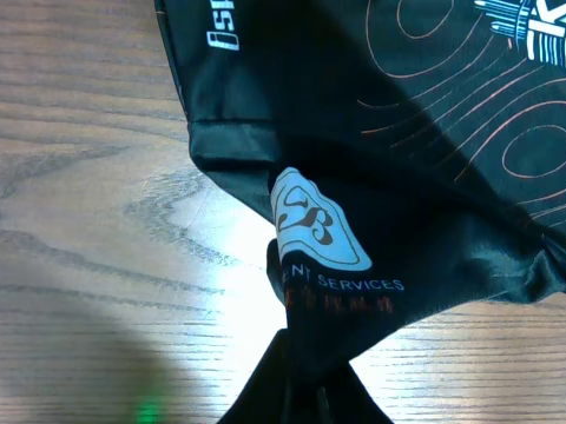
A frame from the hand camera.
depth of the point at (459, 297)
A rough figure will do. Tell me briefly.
The point at (459, 297) sits about 20 cm away.
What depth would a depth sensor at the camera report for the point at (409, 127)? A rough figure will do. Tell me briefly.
Somewhere near 18 cm.
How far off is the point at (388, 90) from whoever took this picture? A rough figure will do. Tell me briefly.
Around 18 cm.
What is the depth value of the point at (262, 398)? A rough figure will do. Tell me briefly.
That's 6 cm.
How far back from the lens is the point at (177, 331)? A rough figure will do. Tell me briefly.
Depth: 22 cm.
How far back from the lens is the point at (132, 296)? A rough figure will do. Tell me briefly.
Close to 21 cm.
